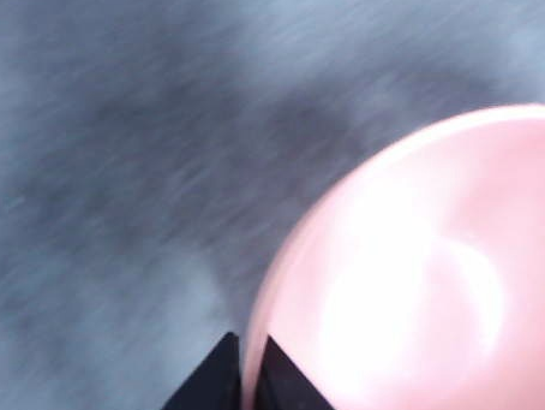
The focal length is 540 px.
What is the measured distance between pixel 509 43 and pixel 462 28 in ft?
0.056

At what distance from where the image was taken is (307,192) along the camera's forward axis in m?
0.169

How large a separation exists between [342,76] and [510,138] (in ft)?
0.192

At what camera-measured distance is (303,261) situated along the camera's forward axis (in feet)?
0.484

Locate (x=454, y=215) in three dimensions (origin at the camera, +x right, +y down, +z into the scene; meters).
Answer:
(0.054, 0.003, 0.164)

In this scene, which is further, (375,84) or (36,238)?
(375,84)

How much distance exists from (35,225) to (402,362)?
0.380ft

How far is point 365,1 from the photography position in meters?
0.175

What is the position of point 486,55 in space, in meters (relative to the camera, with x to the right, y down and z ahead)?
(0.070, -0.049, 0.183)

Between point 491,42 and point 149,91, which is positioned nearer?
point 149,91

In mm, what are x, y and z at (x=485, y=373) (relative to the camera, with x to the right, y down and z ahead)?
(64, 50, 166)

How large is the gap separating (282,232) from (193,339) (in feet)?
0.137

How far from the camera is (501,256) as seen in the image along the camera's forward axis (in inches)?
6.60

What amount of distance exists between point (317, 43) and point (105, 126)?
0.229 ft

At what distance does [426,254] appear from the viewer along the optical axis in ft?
0.562

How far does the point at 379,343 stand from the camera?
16.6 cm

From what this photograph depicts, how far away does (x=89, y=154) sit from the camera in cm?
15.6

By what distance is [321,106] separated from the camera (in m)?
0.171

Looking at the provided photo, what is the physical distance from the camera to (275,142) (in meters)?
0.168

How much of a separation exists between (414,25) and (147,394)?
141 millimetres
